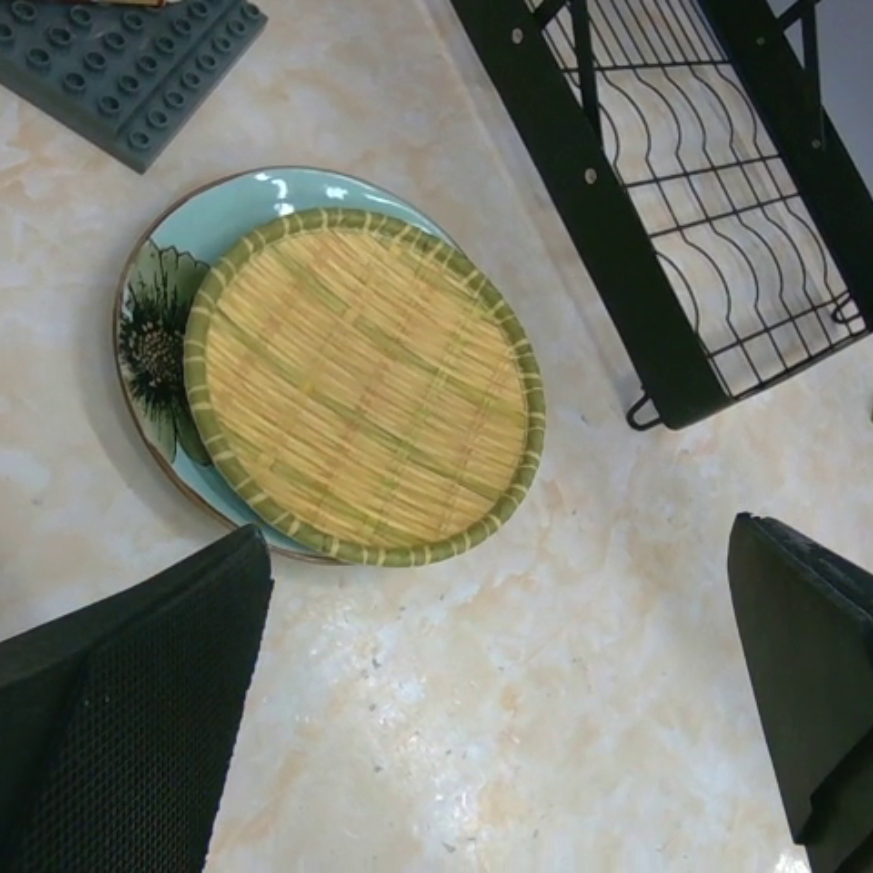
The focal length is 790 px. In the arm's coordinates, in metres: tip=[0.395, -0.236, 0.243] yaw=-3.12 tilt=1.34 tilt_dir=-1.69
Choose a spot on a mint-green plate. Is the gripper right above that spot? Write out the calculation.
Mint-green plate: pixel (193, 235)
Going straight down, the gripper lands at: (236, 677)
Offset right in the image ≈ -0.052 m
Offset up in the image ≈ 0.186 m
Image right, in the arm's axes = (cos(yaw), sin(yaw)) = (cos(-3.12), sin(-3.12)) = (-1.000, -0.022)
Image up, in the arm's axes = (-sin(yaw), cos(yaw)) = (0.022, -1.000)
Move = offset right × image right + offset up × image up = -0.052 × (-1.000, -0.022) + 0.186 × (0.022, -1.000) = (0.056, -0.185) m
New position = tip + move = (0.395, -0.236) + (0.056, -0.185) = (0.451, -0.421) m
Length of the move = √(0.056² + (-0.185)²) = 0.193 m
Lined up (within 0.02 m)? 0.193 ≥ 0.02, so no
